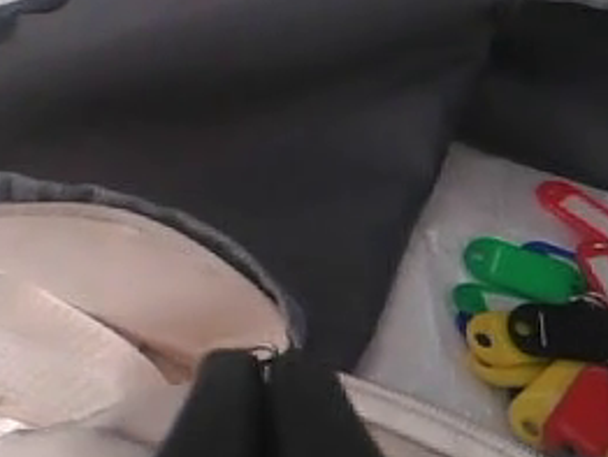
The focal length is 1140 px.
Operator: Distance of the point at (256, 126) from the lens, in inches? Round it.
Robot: Measured from the camera, the point at (256, 126) is 17 in away.
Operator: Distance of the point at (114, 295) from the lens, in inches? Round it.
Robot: Measured from the camera, the point at (114, 295) is 13 in away.
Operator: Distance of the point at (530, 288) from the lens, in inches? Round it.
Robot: Measured from the camera, the point at (530, 288) is 18 in away.
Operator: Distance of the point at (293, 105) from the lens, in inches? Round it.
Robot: Measured from the camera, the point at (293, 105) is 17 in away.
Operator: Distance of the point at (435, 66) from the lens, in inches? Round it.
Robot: Measured from the camera, the point at (435, 66) is 19 in away.
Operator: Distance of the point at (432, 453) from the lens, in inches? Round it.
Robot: Measured from the camera, the point at (432, 453) is 10 in away.
